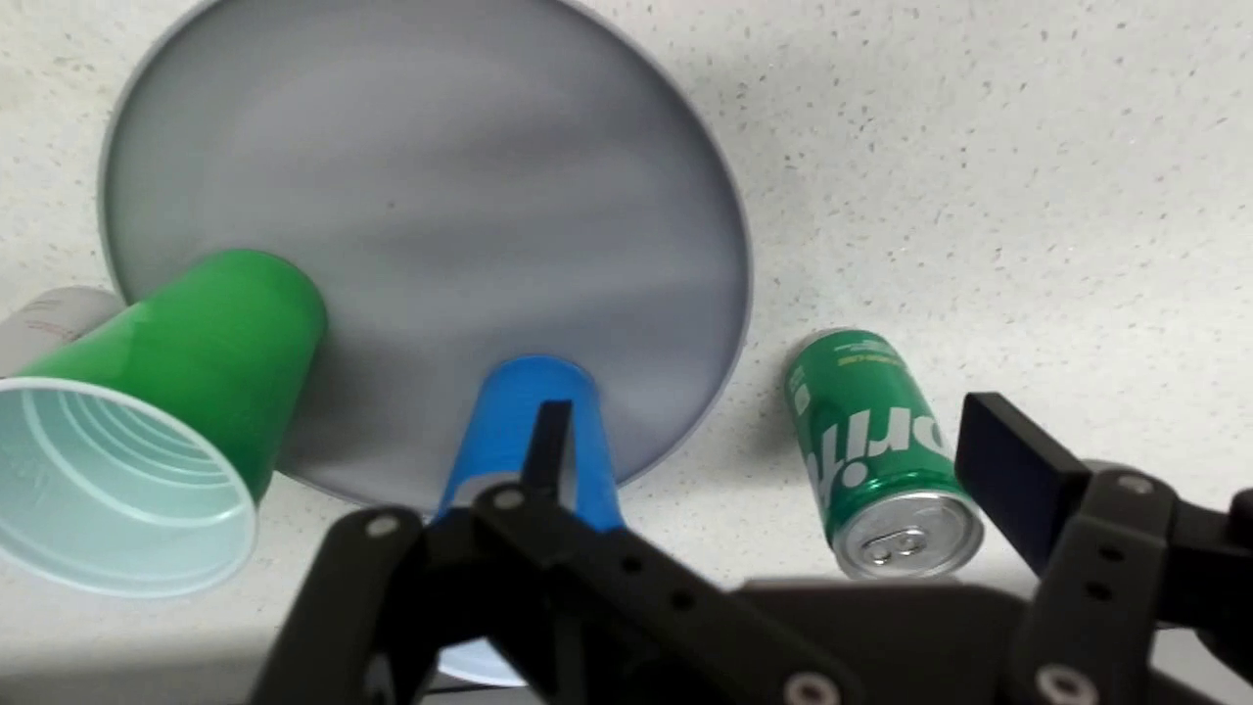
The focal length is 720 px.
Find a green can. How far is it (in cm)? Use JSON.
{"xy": [903, 527], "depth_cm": 25.5}
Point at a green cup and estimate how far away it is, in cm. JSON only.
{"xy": [98, 471], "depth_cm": 25.0}
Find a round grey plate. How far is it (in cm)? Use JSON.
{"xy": [445, 148], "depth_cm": 27.8}
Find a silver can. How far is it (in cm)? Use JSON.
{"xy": [67, 311], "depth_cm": 28.1}
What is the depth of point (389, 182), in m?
0.28
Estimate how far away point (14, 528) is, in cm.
22.7
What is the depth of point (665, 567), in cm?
9.2
